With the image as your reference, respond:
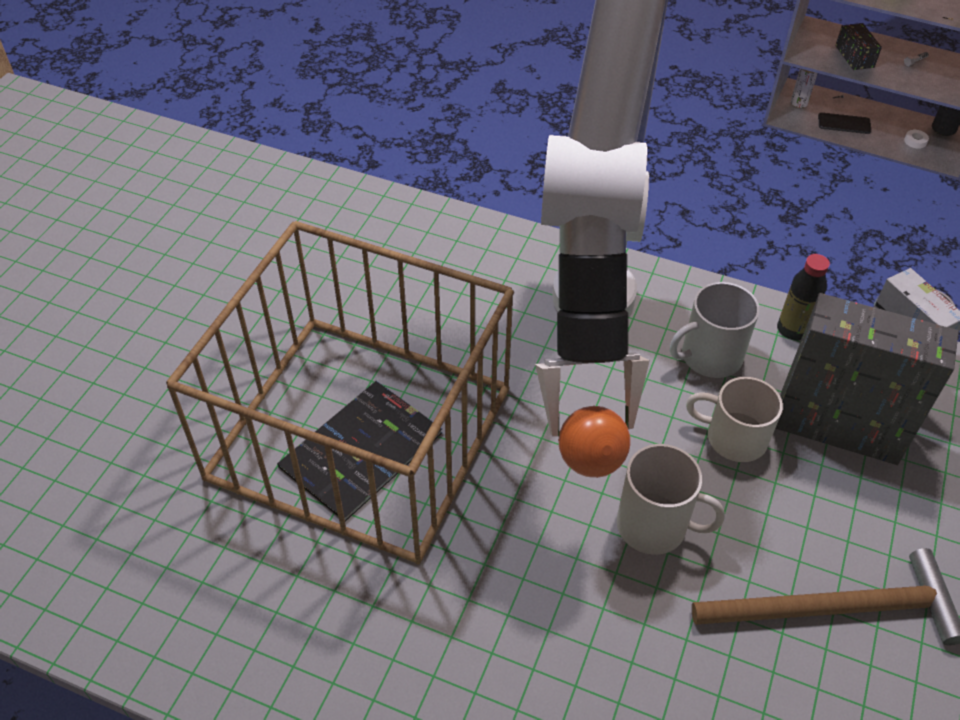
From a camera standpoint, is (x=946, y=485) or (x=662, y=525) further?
(x=946, y=485)

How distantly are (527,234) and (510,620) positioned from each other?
64.4cm

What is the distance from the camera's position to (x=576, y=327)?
1055 millimetres

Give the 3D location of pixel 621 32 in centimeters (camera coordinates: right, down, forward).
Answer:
(14.2, -32.9, 101.6)

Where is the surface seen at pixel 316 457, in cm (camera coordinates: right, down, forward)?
(-21.0, 12.5, 130.0)

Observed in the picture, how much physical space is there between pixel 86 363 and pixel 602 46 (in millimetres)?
838

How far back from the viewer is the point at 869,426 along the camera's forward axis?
1.276 meters

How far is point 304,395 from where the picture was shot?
1.376m

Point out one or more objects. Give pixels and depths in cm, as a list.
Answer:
- hammer (848, 602): 116.2 cm
- mug (713, 341): 134.7 cm

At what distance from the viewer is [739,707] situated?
1108 millimetres

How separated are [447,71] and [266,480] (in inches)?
90.00

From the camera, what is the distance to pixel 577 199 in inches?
40.13

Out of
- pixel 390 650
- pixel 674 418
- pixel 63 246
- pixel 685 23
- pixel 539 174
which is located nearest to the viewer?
pixel 390 650

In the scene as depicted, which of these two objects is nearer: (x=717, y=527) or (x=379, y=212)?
(x=717, y=527)

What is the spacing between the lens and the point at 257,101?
10.254 ft

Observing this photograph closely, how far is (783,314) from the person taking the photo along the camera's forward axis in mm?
1431

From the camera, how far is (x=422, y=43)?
10.924 ft

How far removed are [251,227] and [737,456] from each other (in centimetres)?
81.5
